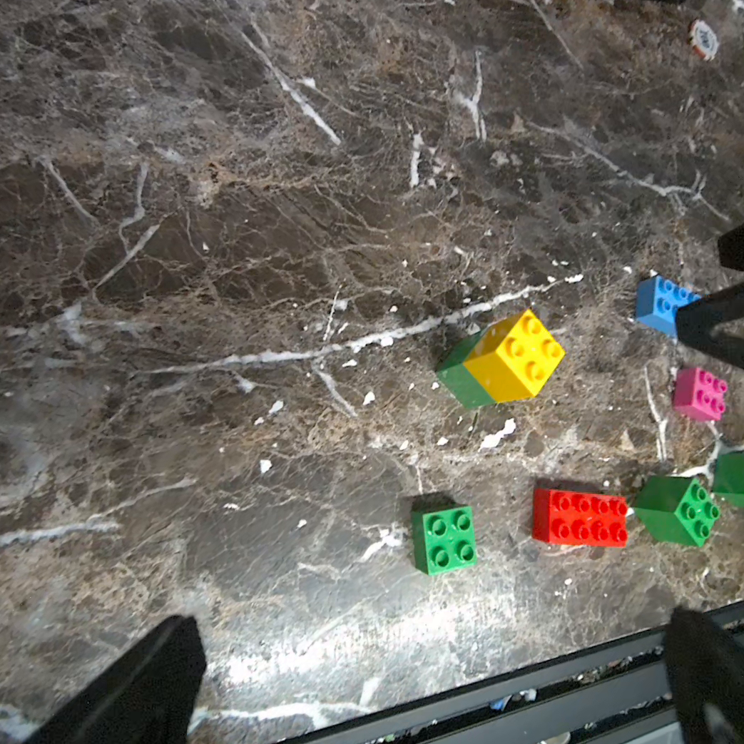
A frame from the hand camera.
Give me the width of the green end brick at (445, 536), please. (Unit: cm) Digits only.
3.6

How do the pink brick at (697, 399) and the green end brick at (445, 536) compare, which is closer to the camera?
green end brick

